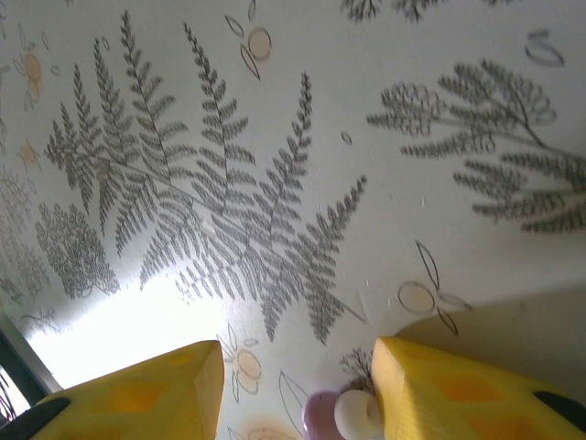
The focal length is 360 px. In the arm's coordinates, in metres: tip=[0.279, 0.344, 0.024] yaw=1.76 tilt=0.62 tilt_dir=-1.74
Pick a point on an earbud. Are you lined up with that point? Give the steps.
Earbud: pixel (341, 415)
Spot straight below the gripper: (321, 336)
Gap right in the image ≈ 0.013 m
Gap up in the image ≈ -0.013 m
Image right, in the arm's axes = (cos(yaw), sin(yaw)) = (cos(1.76), sin(1.76)) = (-0.188, 0.982)
Image up, in the arm's axes = (-sin(yaw), cos(yaw)) = (-0.982, -0.188)
Move = gap right × image right + gap up × image up = 0.013 × (-0.188, 0.982) + (-0.013) × (-0.982, -0.188) = (0.010, 0.015) m
Target = tip + move = (0.279, 0.344) + (0.010, 0.015) = (0.289, 0.359) m
Length of the move = √(0.010² + 0.015²) = 0.018 m
Lined up (within 0.02 m)? 0.018 < 0.02, so yes
